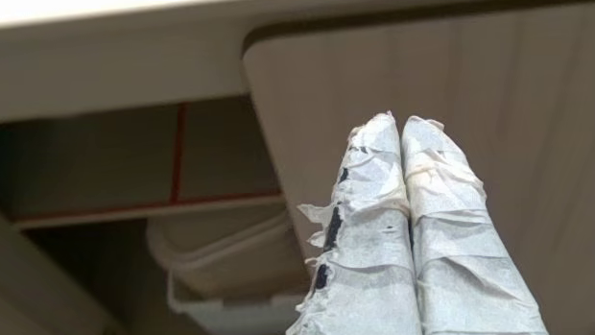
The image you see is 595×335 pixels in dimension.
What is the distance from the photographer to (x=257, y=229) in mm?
906

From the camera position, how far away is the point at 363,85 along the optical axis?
0.473 meters

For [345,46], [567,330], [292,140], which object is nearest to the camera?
[345,46]

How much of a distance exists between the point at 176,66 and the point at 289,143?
0.382 ft

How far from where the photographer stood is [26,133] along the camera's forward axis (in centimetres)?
94.1

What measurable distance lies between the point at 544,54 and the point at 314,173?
0.223 metres

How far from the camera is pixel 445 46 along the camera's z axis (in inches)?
17.31

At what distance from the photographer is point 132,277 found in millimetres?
1208

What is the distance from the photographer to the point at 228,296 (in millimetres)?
1007

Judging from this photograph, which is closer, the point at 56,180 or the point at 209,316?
the point at 56,180

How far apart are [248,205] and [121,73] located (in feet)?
1.516

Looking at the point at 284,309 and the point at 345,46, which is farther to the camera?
the point at 284,309

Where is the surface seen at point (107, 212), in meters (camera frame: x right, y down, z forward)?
(-0.247, 0.060, 0.847)

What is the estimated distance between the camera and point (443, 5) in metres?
0.420

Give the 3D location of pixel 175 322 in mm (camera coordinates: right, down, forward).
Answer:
(-220, 283, 1160)

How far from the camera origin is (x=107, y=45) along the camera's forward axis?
0.443 metres

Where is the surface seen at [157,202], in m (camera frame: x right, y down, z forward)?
(-0.182, 0.046, 0.845)

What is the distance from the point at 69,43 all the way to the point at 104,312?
2.461ft

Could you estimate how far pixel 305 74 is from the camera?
461mm

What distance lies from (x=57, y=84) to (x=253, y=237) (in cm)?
47.2

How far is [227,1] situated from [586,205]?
1.479 ft

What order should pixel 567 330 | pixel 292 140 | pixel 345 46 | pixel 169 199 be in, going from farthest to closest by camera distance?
1. pixel 567 330
2. pixel 169 199
3. pixel 292 140
4. pixel 345 46
